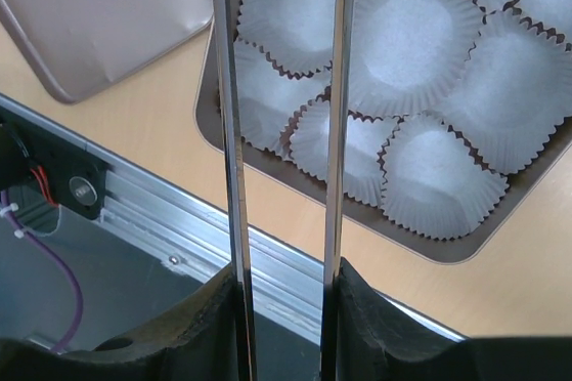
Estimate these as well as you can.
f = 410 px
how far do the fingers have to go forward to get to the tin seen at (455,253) Looks like 8 centimeters.
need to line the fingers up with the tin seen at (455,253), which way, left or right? Right for the tin seen at (455,253).
